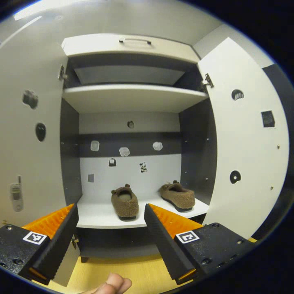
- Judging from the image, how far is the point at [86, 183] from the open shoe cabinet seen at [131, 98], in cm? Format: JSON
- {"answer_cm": 45.3}
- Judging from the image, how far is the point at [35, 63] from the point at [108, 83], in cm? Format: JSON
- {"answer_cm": 44.4}
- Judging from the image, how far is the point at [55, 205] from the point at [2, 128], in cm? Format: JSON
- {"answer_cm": 22.0}
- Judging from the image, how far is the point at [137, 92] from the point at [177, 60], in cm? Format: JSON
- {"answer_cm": 23.4}
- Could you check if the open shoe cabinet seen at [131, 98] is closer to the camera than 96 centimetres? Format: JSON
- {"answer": true}
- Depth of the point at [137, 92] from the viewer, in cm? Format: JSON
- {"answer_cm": 36.9}
